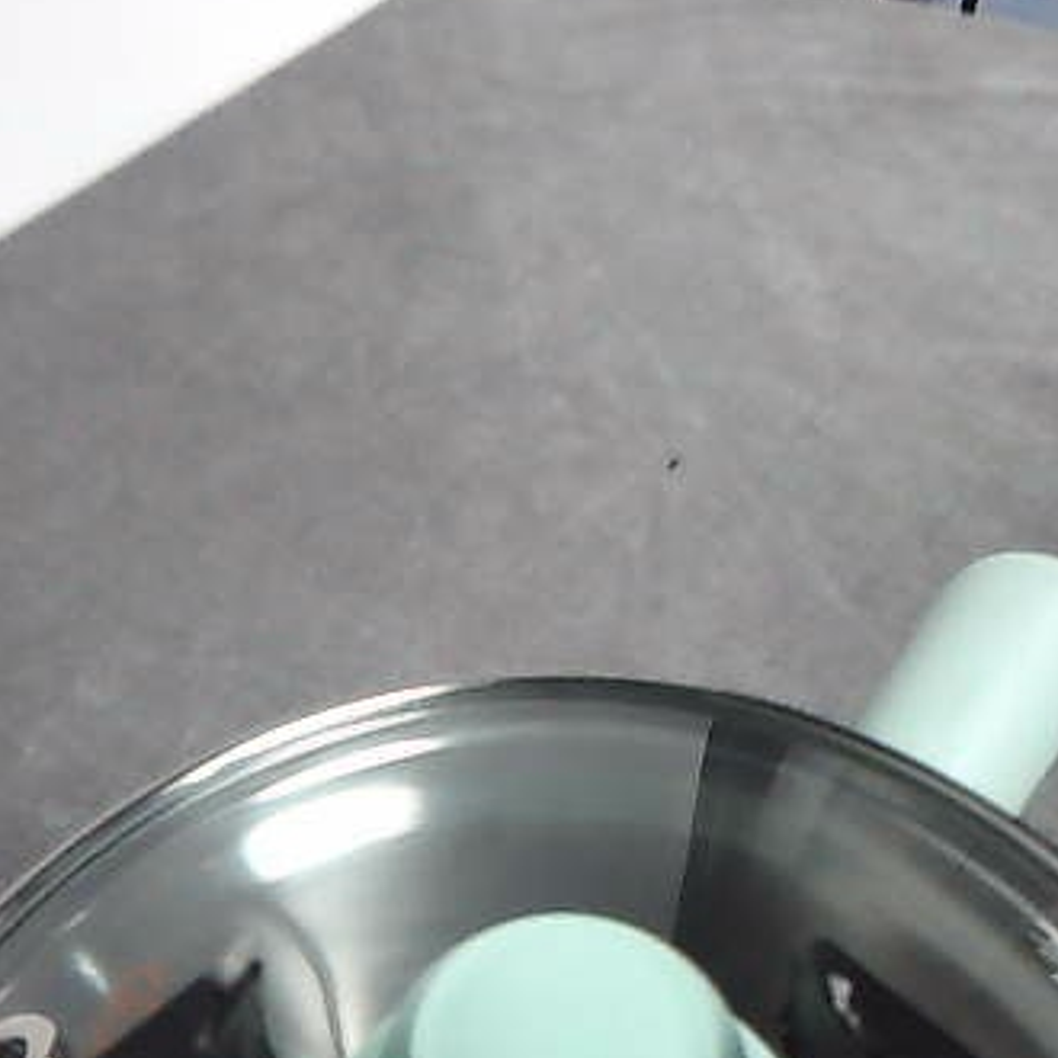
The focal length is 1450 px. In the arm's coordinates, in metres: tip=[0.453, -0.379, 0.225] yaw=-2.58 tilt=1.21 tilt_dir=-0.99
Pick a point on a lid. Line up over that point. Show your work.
Lid: pixel (367, 835)
Spot straight below the gripper: (541, 997)
Gap right in the image ≈ -0.027 m
Gap up in the image ≈ 0.062 m
Image right, in the arm's axes = (cos(yaw), sin(yaw)) = (cos(-2.58), sin(-2.58)) = (-0.846, -0.533)
Image up, in the arm's axes = (-sin(yaw), cos(yaw)) = (0.533, -0.846)
Move = gap right × image right + gap up × image up = -0.027 × (-0.846, -0.533) + 0.062 × (0.533, -0.846) = (0.056, -0.038) m
Target = tip + move = (0.453, -0.379) + (0.056, -0.038) = (0.509, -0.417) m
Length of the move = √(0.056² + (-0.038)²) = 0.068 m
Lined up already (within 0.02 m)? 0.068 ≥ 0.02, so no
